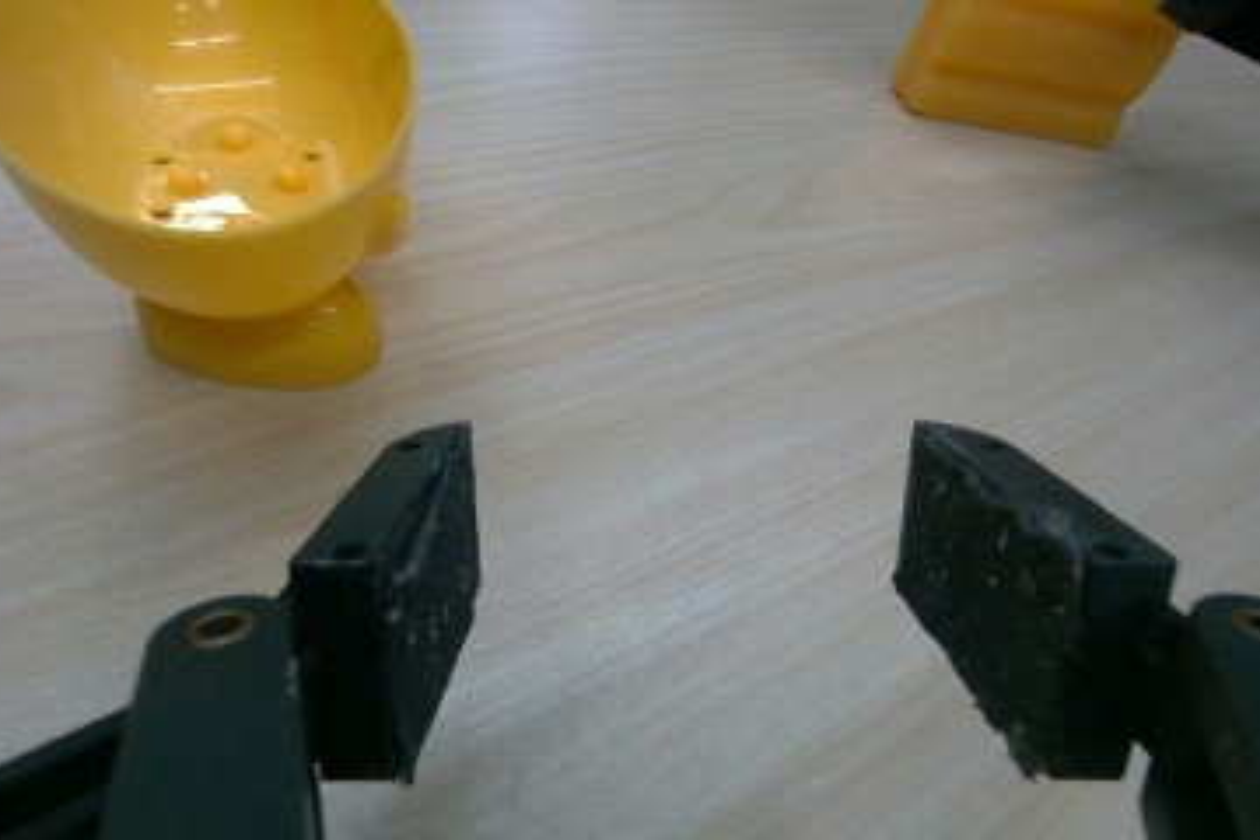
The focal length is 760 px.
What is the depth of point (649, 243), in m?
0.235
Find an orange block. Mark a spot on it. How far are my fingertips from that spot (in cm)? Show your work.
Where the fingertips would meet: at (695, 470), depth ≈ 11.4 cm
Orange block: at (1034, 68), depth ≈ 33.8 cm
Ahead = object depth − fingertip depth = 33.8 − 11.4 = 22.4 cm
Right of the fingertips ≈ 17.1 cm
Down from the fingertips ≈ -16.5 cm
Total distance = √(ahead² + right² + down²) = √(22.4² + 17.1² + (-16.5)²) = 32.7 cm
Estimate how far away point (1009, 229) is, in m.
0.297
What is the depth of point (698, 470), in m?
0.178
